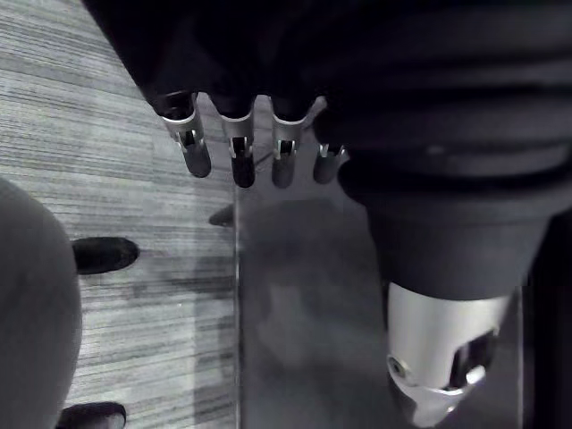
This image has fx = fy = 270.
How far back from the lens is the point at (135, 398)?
approximately 523 millimetres
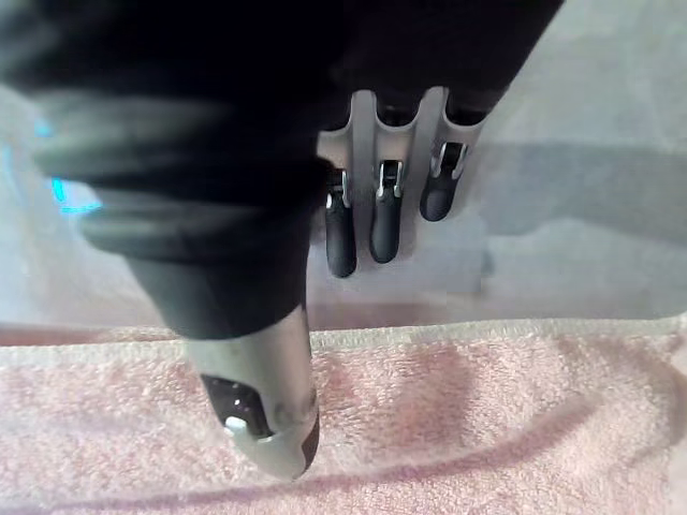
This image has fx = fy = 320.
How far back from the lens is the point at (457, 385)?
approximately 151 millimetres
